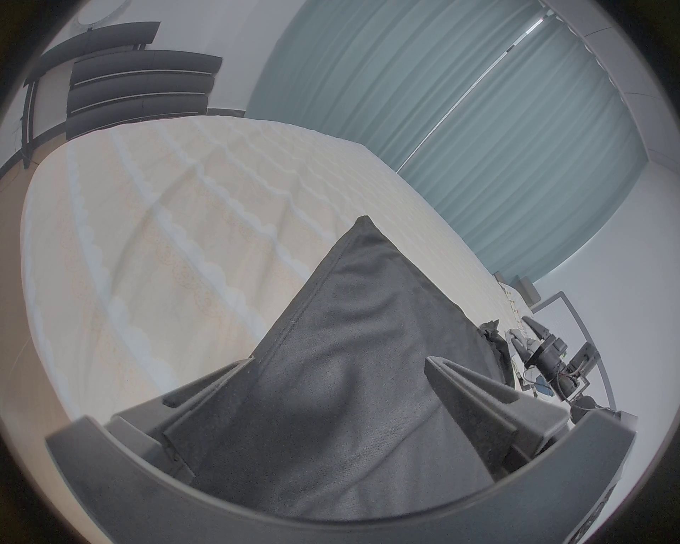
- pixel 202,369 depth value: 94 millimetres.
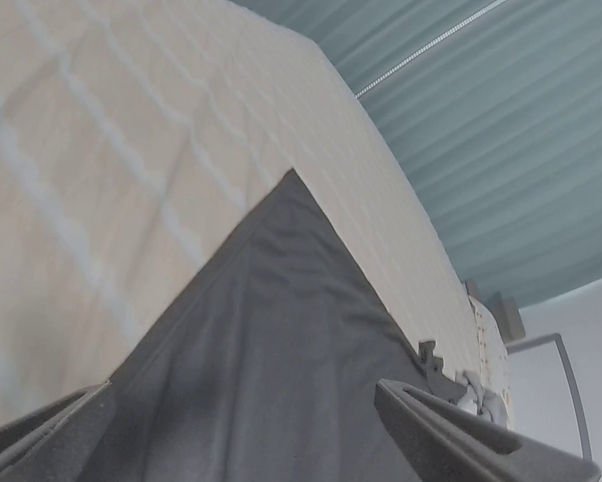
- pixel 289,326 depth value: 248 millimetres.
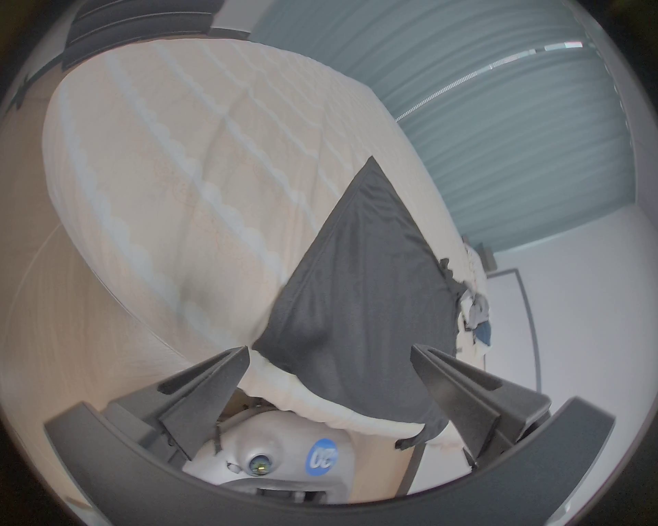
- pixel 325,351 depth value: 154 millimetres.
